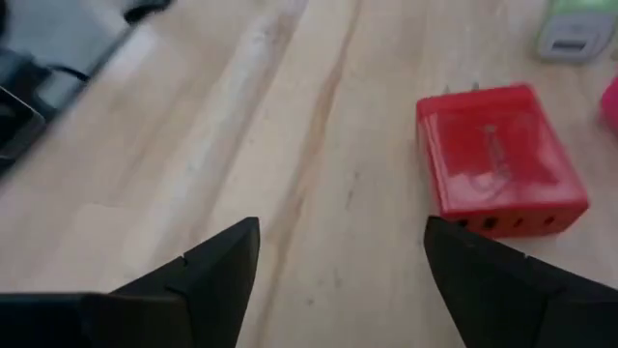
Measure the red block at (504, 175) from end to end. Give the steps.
True size ~ 5.9 cm
Opposite edges: (488, 89), (516, 237)
Size in the image = sqrt((516 - 488)**2 + (237 - 89)**2) = 151 px
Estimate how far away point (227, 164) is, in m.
0.182
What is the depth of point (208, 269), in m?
0.067
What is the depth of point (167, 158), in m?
0.199
